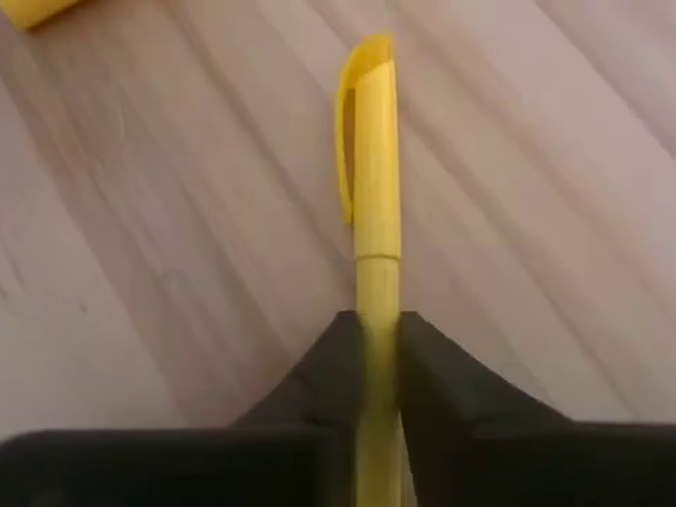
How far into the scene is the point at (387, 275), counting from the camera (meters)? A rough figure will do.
0.09
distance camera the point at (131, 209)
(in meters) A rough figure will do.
0.09
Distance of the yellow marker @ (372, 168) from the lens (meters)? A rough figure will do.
0.09
